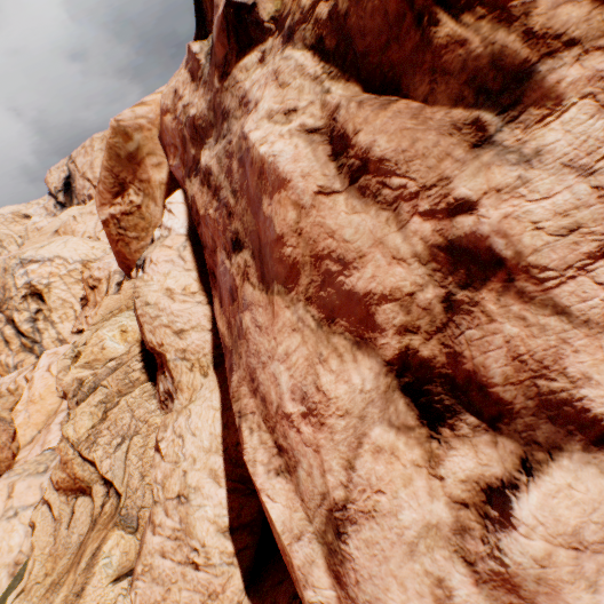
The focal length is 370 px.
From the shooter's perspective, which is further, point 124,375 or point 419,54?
point 124,375

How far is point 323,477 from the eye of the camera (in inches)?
83.5

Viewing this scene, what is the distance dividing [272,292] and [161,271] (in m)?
2.79

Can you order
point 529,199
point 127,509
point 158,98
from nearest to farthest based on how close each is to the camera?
point 529,199, point 127,509, point 158,98

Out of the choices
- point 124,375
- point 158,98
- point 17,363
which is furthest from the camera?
point 17,363

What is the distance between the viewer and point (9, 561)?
8.08 metres

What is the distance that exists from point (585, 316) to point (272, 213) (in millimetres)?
1781

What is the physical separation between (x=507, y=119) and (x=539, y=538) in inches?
68.6

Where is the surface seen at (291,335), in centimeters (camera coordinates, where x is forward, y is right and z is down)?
(247, -8, 23)

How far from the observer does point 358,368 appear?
6.95ft

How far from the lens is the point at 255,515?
3862 mm

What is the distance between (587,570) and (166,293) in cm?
443

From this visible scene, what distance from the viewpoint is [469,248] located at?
1.70 meters

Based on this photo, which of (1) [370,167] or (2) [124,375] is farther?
(2) [124,375]

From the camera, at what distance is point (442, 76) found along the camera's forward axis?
6.32ft

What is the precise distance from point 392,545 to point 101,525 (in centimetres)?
516

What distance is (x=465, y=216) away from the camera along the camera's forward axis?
170 centimetres

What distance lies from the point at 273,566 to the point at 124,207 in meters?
6.86

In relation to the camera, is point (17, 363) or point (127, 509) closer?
point (127, 509)

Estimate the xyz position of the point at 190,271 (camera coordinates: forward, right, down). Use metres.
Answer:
(4.82, -1.50, -0.41)

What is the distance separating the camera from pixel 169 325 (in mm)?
4602

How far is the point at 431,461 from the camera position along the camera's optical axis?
5.86 ft

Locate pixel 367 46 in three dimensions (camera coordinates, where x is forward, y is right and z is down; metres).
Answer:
(2.28, 0.40, -1.59)
